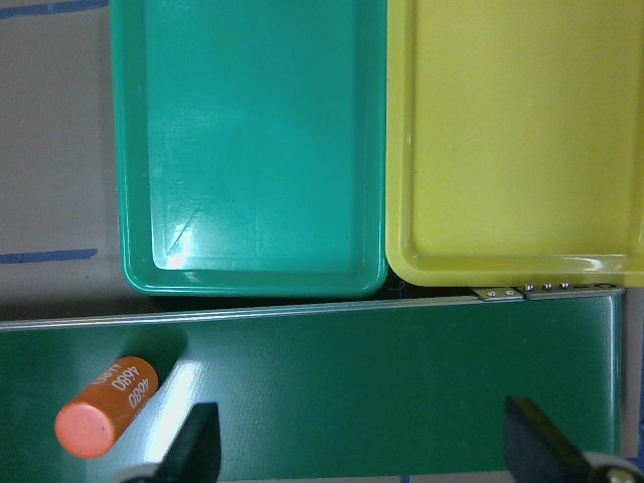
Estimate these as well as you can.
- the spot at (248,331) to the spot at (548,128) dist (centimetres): 33
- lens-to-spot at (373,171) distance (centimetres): 43
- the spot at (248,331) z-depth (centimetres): 40
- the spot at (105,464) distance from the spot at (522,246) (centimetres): 43
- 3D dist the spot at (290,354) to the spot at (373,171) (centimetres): 18
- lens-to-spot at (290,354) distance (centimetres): 40
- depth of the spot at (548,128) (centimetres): 43
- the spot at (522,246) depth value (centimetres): 44
